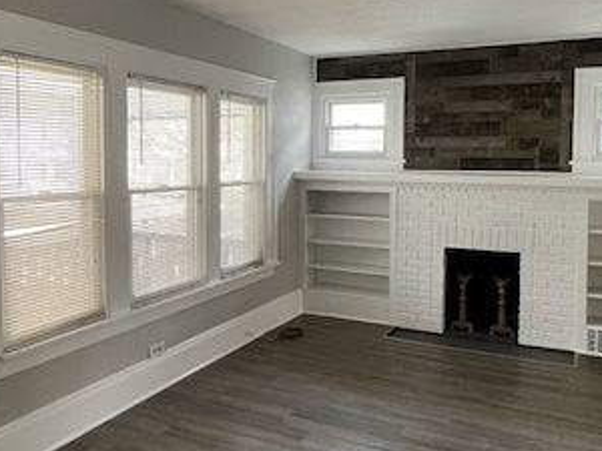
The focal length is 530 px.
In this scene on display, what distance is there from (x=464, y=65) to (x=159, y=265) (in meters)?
3.05

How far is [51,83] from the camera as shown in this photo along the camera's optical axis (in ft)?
9.22

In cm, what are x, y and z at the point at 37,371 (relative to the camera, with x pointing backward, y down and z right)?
(-292, 72, -131)

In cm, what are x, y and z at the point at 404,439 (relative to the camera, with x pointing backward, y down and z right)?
(-294, 115, 59)

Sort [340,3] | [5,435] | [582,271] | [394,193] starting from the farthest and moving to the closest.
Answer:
[394,193], [582,271], [340,3], [5,435]

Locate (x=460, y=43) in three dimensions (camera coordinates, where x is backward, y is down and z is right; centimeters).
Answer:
(-432, -160, 140)

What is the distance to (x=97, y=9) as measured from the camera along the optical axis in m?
2.96

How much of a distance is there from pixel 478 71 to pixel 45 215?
11.6 feet

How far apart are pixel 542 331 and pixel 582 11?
2.51m

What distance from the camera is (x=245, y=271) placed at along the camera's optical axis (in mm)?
4428

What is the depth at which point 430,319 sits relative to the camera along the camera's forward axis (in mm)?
4705

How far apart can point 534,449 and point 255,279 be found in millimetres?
2479

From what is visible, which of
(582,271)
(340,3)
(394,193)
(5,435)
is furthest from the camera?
(394,193)

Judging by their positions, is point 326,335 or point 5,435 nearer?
point 5,435

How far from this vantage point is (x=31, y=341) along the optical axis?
2.88 m

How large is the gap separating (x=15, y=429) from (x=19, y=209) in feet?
3.52

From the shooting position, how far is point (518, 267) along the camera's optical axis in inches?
175

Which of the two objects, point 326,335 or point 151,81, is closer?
point 151,81

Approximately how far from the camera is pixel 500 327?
14.9ft

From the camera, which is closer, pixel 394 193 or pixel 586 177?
pixel 586 177

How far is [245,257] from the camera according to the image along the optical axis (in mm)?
4522

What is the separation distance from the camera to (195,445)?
2968mm

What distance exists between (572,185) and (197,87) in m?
2.92
